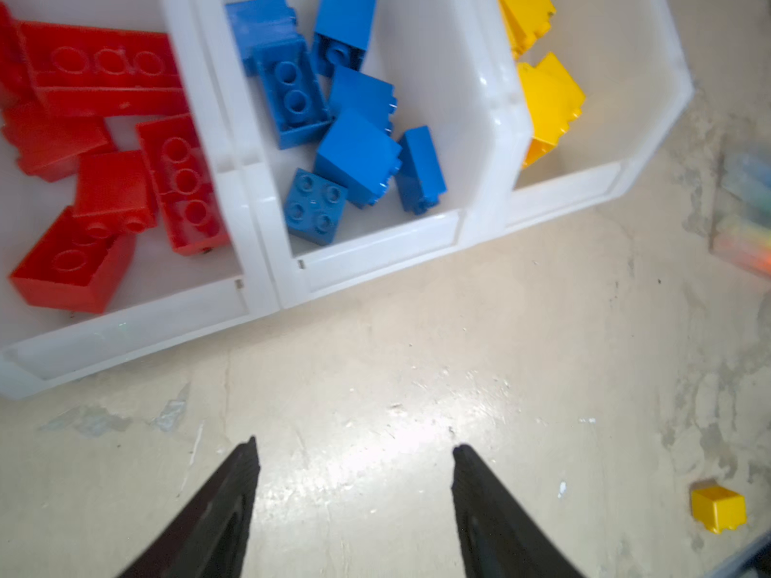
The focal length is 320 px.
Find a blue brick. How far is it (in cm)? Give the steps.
Pixel: (341, 37)
Edges: (314, 31), (368, 41)
Apparent span = √((368 - 314)² + (41 - 31)²) = 55 px
True span ≈ 3.0 cm
Depth = focal length · true span / apparent span = 320 · 3.0 / 55 = 17.5 cm
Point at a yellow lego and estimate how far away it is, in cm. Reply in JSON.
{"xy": [717, 506], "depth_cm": 24.3}
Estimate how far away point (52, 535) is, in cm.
16.5
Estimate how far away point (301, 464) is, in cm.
19.3
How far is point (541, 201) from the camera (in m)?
0.192
